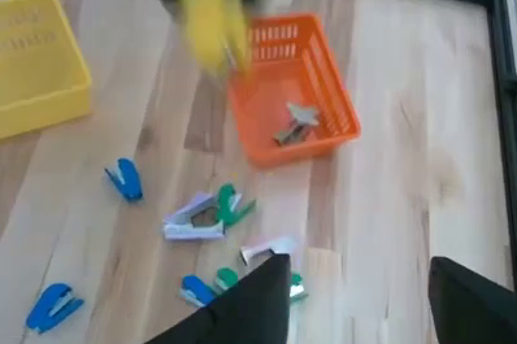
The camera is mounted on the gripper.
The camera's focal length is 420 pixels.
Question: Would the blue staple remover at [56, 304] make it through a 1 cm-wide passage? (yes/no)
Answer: no

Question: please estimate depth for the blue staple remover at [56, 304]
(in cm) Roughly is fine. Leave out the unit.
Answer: 34

